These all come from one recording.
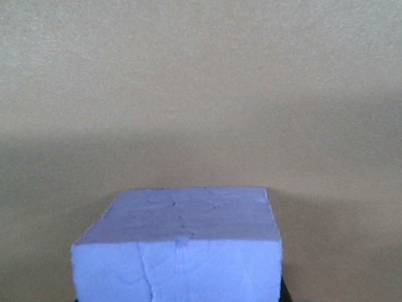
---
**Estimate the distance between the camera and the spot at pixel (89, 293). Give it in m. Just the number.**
0.124

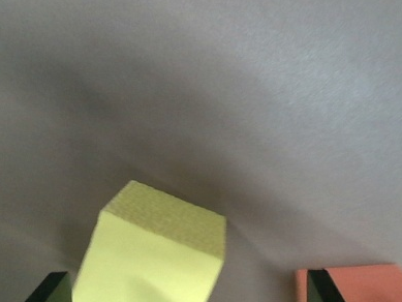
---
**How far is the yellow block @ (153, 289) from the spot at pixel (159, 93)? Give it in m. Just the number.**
0.104

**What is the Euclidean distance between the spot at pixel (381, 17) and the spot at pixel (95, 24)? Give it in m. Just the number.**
0.155

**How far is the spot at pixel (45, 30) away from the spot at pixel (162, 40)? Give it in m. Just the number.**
0.066

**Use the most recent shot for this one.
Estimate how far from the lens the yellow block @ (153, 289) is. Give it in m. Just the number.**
0.171

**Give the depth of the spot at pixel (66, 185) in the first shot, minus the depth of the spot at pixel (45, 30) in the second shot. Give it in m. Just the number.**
-0.047

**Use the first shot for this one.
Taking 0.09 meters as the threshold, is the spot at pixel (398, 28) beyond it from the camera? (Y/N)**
Y

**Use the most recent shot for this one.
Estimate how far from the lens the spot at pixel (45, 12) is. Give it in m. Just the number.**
0.220

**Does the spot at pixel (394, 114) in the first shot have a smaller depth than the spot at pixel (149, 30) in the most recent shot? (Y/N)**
Y

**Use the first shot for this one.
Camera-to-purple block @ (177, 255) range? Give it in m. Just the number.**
0.118

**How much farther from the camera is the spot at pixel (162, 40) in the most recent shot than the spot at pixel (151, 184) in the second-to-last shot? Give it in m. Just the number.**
0.047

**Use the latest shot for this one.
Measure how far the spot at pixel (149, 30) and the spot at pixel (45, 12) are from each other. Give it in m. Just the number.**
0.059

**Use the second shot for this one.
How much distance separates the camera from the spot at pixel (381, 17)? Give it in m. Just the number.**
0.206

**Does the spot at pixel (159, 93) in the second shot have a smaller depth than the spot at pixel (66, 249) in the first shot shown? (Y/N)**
N

